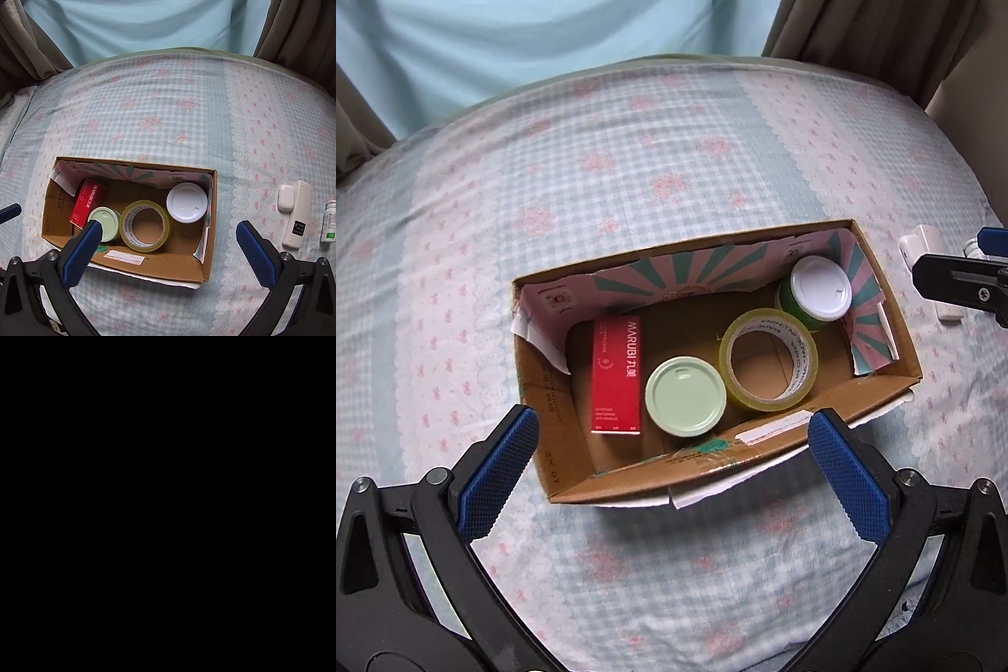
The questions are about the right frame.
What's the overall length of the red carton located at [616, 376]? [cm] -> 10.5
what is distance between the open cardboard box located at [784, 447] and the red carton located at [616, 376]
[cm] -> 15.0
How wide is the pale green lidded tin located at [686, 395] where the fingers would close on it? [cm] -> 7.0
